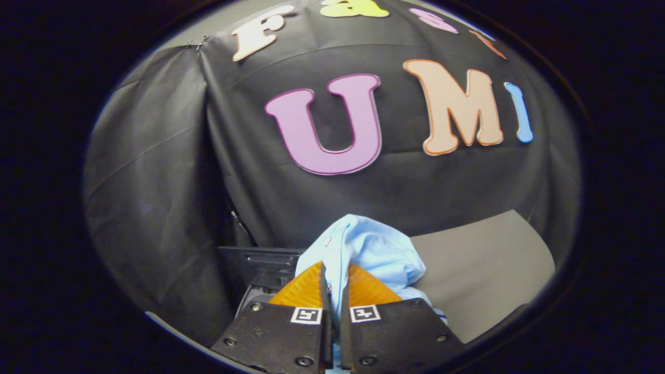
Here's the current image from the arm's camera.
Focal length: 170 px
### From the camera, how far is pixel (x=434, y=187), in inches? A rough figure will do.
Estimated at 17 in.

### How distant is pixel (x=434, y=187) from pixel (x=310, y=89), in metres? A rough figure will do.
My estimate is 0.45 m.

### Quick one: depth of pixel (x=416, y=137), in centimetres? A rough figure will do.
I'd estimate 37 cm.

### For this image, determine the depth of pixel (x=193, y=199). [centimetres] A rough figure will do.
Close to 34 cm.

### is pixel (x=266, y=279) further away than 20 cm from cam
Yes

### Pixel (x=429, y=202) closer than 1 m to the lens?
Yes

